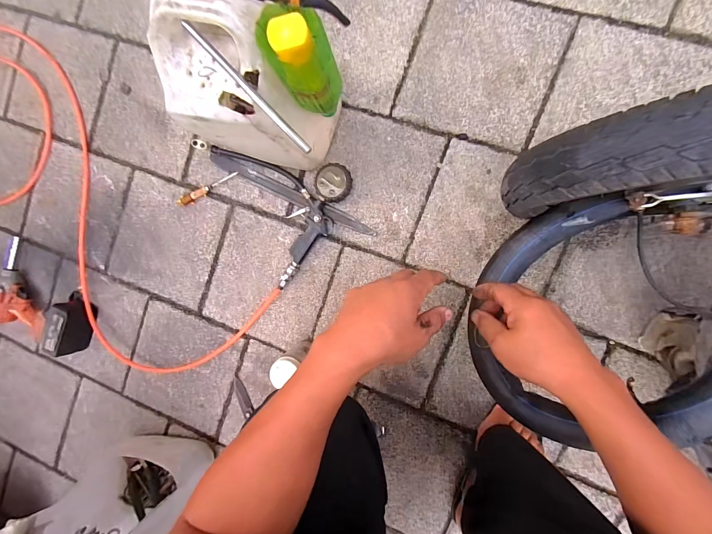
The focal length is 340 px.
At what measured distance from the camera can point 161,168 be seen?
72.5 cm

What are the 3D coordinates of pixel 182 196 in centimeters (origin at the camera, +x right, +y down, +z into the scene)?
(-36.2, -14.7, 70.8)

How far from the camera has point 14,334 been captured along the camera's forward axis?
77.4cm

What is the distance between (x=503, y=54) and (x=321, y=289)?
0.54 metres

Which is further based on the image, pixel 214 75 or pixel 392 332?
pixel 214 75

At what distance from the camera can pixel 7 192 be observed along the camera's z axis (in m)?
0.79

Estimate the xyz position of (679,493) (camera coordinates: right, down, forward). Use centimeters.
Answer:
(26.3, 18.5, 28.0)

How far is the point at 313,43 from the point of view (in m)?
0.35

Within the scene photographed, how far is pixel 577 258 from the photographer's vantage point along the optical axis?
599 mm

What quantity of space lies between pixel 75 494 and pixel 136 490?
111 mm

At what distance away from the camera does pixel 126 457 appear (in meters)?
0.73

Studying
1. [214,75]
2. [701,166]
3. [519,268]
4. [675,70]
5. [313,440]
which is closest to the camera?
[701,166]

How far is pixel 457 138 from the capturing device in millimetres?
625

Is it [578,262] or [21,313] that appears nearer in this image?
[578,262]

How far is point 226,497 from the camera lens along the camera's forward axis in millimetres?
296

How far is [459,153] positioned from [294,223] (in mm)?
336

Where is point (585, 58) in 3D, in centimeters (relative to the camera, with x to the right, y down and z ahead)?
(38.6, -35.1, 58.4)

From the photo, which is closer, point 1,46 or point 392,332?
point 392,332

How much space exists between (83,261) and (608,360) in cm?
105.8

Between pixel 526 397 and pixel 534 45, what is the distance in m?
0.58

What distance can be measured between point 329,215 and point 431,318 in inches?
13.35

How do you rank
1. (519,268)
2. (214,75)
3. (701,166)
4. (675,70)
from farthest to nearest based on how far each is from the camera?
1. (675,70)
2. (519,268)
3. (214,75)
4. (701,166)

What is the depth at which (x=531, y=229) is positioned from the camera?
49.0cm
